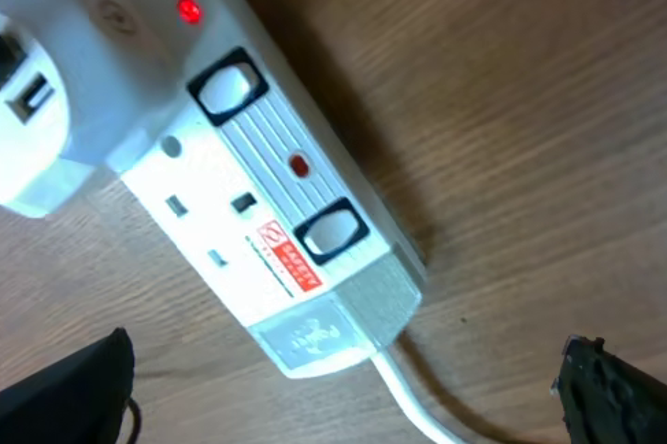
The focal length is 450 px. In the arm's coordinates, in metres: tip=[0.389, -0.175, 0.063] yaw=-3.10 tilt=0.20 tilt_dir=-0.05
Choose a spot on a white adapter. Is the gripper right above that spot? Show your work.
White adapter: at (39, 88)
Going straight down, the gripper lands at: (381, 238)
Gap right in the picture ≈ -0.075 m
Gap up in the picture ≈ 0.052 m
Picture right, in the arm's axes = (cos(yaw), sin(yaw)) = (cos(-3.10), sin(-3.10)) = (-0.999, -0.042)
Picture up, in the arm's axes = (-sin(yaw), cos(yaw)) = (0.042, -0.999)
Move = gap right · picture right + gap up · picture up = -0.075 · (-0.999, -0.042) + 0.052 · (0.042, -0.999) = (0.077, -0.049) m
Goal = tip + move = (0.389, -0.175) + (0.077, -0.049) = (0.466, -0.224) m
Distance to move = √(0.077² + (-0.049)²) = 0.091 m
Lined up (within 0.02 m)? 0.091 ≥ 0.02, so no
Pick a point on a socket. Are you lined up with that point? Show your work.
Socket: at (258, 184)
Going straight down, the gripper lands at: (381, 238)
Gap right in the picture ≈ -0.038 m
Gap up in the picture ≈ 0.018 m
Picture right, in the arm's axes = (cos(yaw), sin(yaw)) = (cos(-3.10), sin(-3.10)) = (-0.999, -0.042)
Picture up, in the arm's axes = (-sin(yaw), cos(yaw)) = (0.042, -0.999)
Move = gap right · picture right + gap up · picture up = -0.038 · (-0.999, -0.042) + 0.018 · (0.042, -0.999) = (0.039, -0.016) m
Goal = tip + move = (0.389, -0.175) + (0.039, -0.016) = (0.428, -0.191) m
Distance to move = √(0.039² + (-0.016)²) = 0.042 m
Lined up (within 0.02 m)? 0.042 ≥ 0.02, so no
